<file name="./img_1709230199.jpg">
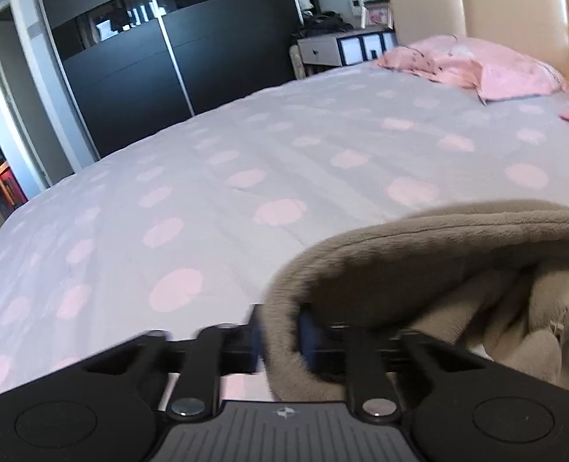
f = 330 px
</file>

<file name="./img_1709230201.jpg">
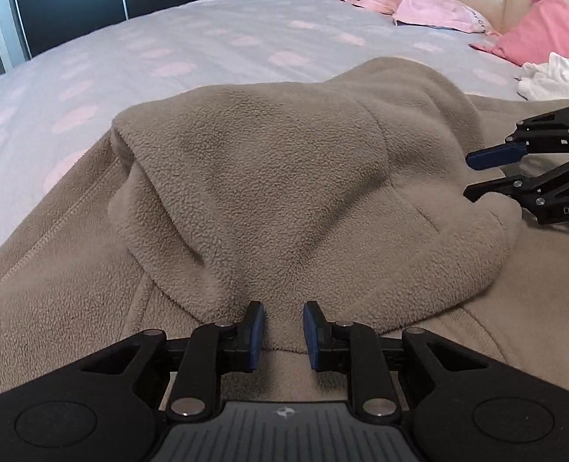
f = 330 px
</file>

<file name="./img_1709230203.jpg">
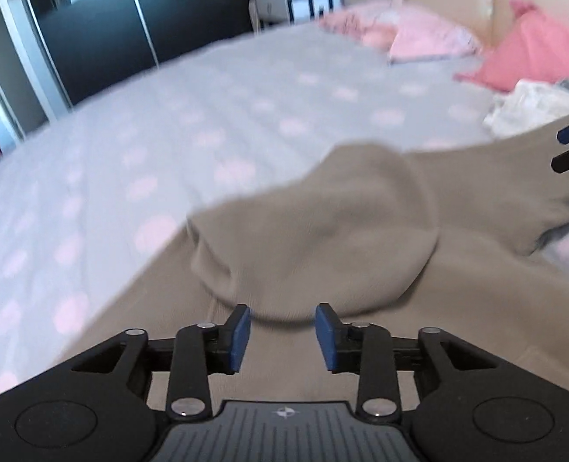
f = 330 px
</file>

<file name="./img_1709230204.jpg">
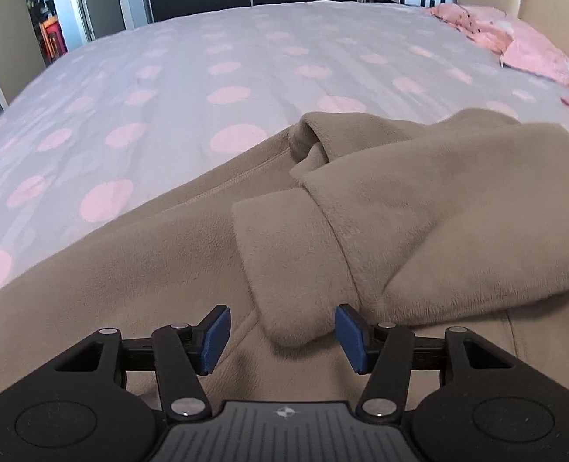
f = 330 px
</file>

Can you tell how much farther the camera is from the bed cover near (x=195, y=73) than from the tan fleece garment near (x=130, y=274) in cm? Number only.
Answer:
34.7
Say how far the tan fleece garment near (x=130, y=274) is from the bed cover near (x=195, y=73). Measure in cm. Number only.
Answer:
50.0
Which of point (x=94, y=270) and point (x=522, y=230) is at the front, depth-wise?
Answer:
point (x=522, y=230)
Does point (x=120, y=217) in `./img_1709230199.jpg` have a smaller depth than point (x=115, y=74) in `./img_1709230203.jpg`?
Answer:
yes
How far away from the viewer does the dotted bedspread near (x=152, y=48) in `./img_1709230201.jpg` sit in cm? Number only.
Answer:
56.9
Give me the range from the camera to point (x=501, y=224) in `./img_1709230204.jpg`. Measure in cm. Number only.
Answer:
20.2
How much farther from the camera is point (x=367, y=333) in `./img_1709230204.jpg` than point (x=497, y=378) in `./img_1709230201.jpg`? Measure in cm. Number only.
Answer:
4.3
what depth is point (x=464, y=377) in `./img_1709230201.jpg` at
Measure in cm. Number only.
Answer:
6.3
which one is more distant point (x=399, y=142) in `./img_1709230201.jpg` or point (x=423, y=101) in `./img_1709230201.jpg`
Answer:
point (x=423, y=101) in `./img_1709230201.jpg`
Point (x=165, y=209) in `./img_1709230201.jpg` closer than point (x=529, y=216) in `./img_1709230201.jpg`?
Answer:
yes
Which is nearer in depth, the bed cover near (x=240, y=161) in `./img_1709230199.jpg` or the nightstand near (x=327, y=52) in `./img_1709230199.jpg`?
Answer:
bed cover
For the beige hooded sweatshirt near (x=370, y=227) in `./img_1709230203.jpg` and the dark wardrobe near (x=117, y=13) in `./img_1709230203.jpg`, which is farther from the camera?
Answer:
dark wardrobe
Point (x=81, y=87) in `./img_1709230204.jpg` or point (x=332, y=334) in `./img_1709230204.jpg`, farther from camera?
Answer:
point (x=81, y=87) in `./img_1709230204.jpg`
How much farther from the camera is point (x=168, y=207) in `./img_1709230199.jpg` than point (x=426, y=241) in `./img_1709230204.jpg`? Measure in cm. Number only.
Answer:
35.7
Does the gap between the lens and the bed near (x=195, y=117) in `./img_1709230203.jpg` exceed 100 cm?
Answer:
no
